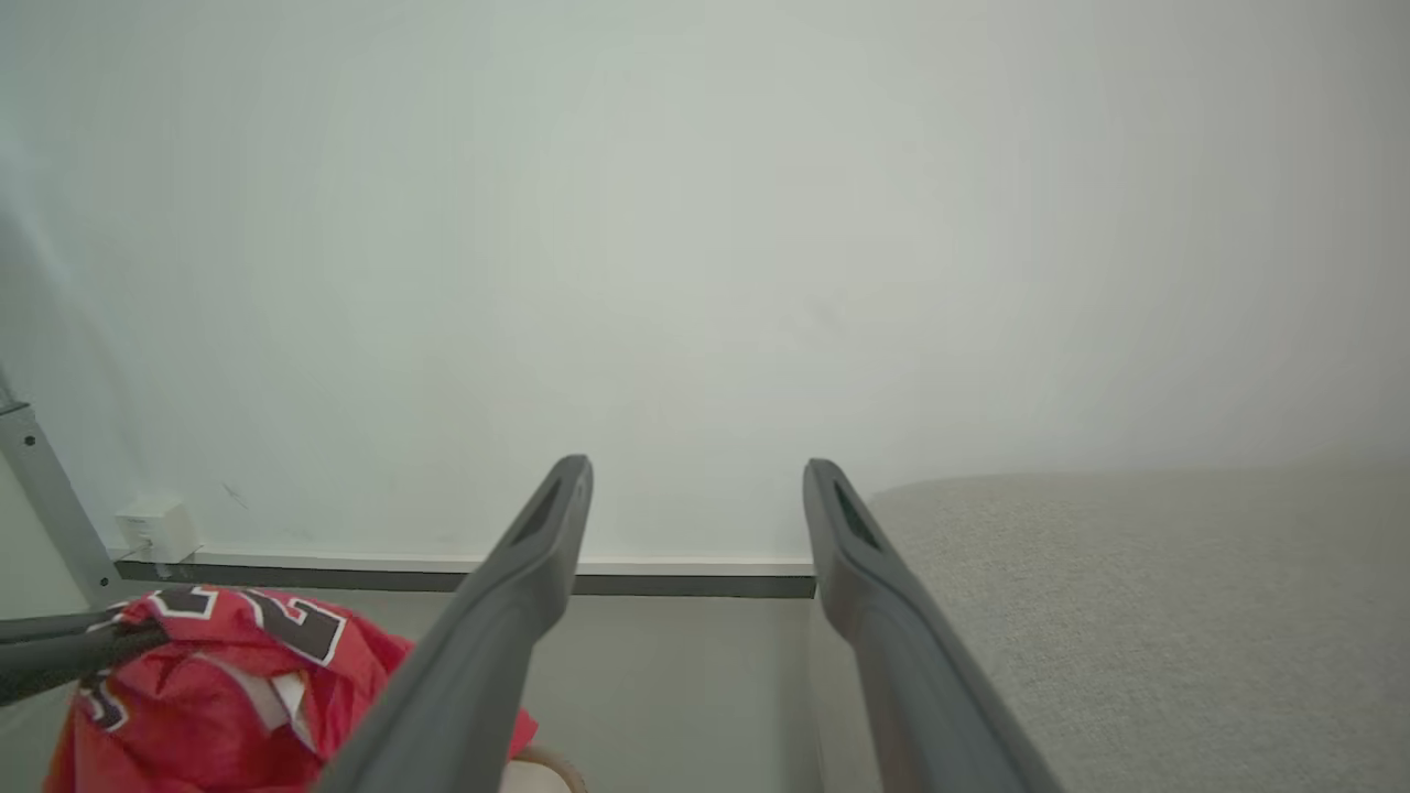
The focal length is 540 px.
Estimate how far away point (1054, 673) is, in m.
0.280
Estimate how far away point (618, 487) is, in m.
0.779
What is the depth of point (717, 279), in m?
0.647
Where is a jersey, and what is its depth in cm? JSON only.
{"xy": [220, 671], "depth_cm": 23.5}
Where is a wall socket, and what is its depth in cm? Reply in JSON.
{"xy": [154, 527], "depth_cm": 81.5}
